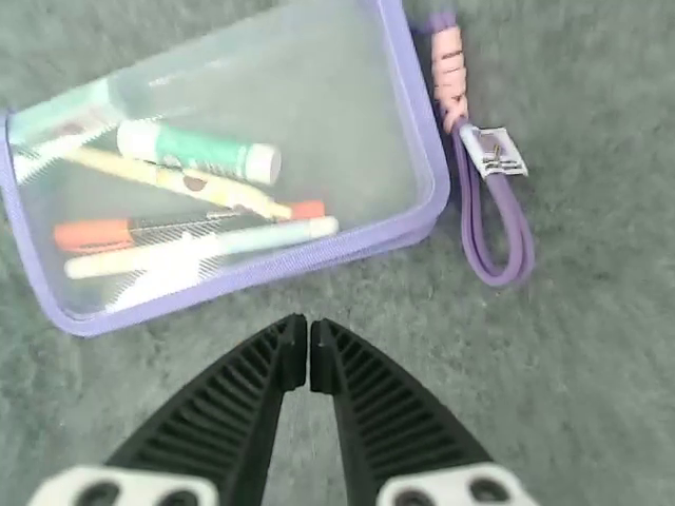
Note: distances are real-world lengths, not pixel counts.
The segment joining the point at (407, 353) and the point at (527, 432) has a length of 6.9 cm.
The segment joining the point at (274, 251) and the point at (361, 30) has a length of 12.7 cm.
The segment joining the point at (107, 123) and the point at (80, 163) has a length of 2.6 cm.
